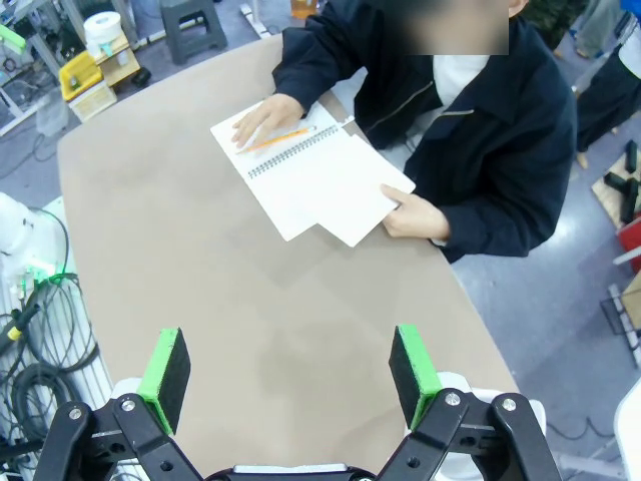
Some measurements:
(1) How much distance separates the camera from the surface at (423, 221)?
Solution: The surface at (423, 221) sits 22.2 inches from the camera.
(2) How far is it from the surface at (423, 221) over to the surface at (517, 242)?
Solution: In the real scene, the surface at (423, 221) and the surface at (517, 242) are separated by 6.6 inches, point to point.
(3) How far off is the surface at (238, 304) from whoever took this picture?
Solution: Seen from the camera, the surface at (238, 304) lies at a depth of 22.6 inches.
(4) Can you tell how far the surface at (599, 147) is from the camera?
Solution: The surface at (599, 147) has a depth from the camera of 69.2 inches.
